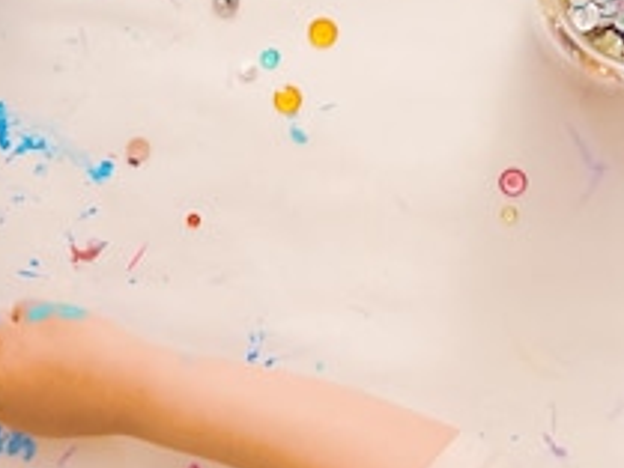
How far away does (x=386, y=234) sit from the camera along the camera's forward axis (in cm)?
78

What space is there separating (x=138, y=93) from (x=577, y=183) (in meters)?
0.22

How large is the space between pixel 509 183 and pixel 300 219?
0.10 meters

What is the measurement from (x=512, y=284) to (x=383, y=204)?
2.9 inches

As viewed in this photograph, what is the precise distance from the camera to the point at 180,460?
79 cm

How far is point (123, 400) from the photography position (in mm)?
764

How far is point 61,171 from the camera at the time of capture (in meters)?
0.79

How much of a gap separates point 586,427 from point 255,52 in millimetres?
244

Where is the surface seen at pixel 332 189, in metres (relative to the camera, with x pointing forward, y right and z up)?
(0.78, 0.01, 0.02)

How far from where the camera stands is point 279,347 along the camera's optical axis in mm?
786

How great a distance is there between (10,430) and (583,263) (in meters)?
0.29

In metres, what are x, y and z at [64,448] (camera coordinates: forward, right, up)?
(0.79, -0.12, -0.10)

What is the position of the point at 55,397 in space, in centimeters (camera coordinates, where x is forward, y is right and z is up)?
(77, -12, -8)

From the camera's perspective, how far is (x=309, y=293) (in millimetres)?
784

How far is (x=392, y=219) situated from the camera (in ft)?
2.56

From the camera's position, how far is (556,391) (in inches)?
30.4

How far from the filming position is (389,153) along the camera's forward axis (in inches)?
30.7

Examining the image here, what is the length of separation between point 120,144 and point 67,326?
92 mm
